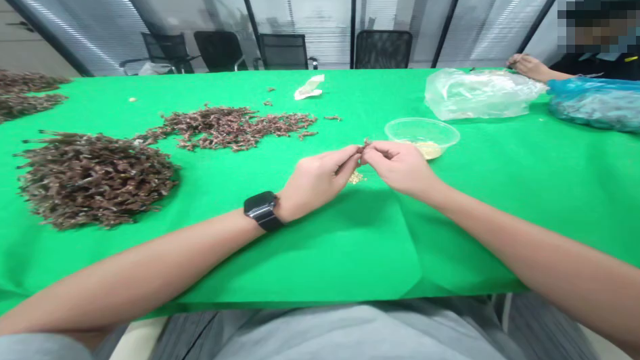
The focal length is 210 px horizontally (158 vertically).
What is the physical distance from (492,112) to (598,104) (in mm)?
222

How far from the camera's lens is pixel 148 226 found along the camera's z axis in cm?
34.7

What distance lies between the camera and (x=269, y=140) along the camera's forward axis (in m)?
0.495

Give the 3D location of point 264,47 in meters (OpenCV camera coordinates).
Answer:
(-0.546, -1.732, 1.906)

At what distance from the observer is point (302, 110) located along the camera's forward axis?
24.42 inches

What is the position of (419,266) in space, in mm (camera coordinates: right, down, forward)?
(118, 132, 263)

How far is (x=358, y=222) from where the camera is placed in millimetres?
306

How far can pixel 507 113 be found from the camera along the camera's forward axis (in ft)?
1.671

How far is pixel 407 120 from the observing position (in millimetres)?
398

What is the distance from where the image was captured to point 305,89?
2.288 ft

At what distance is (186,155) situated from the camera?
47.7 centimetres

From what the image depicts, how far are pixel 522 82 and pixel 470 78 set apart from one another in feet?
0.447

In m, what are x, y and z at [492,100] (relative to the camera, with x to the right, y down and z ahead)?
(0.435, -0.264, 0.463)

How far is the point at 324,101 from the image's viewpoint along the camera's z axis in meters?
0.673
